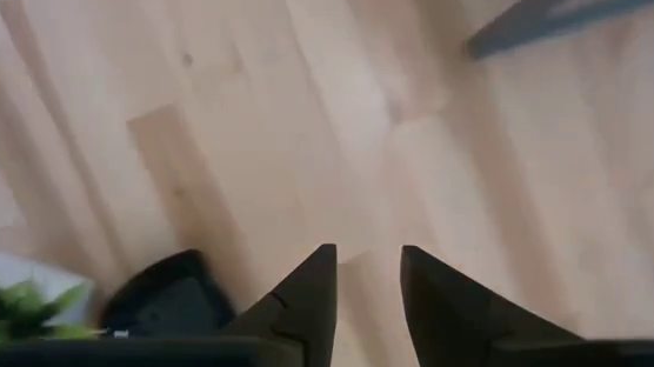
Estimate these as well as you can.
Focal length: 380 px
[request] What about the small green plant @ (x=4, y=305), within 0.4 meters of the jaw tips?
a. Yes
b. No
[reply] a. Yes
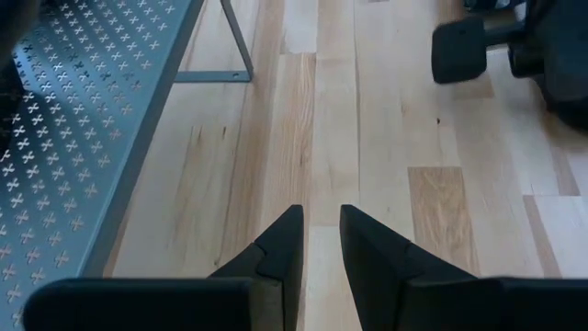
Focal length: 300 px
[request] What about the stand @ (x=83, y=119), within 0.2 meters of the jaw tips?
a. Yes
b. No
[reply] a. Yes
